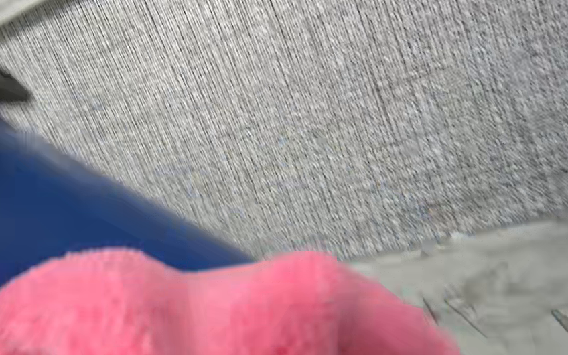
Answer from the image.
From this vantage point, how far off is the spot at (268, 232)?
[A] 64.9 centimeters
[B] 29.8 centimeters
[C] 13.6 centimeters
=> A
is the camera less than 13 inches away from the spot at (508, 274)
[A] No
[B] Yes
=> A
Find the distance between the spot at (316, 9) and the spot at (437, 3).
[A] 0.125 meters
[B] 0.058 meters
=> A
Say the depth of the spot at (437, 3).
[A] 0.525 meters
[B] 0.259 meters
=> A
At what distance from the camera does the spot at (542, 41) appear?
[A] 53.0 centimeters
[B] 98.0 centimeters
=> A
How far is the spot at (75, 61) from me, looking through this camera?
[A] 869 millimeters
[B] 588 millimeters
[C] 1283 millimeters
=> B
